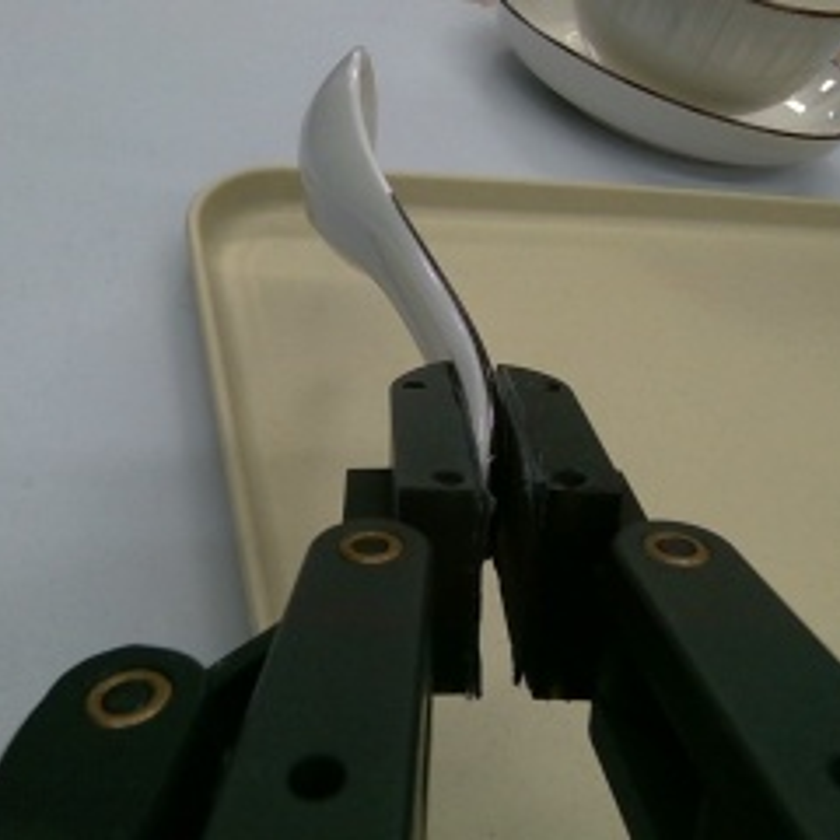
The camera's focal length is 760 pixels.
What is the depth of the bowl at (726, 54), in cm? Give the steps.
Physical size ≈ 8.5 cm
Edge pixels: (603, 56), (831, 56)
Size in the image = 831 − 603 = 228 px
Depth = focal length × physical size ÷ size in the image = 760 × 8.5 ÷ 228 = 28.3 cm
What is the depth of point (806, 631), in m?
0.062
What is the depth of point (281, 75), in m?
0.295
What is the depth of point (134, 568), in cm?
14.3
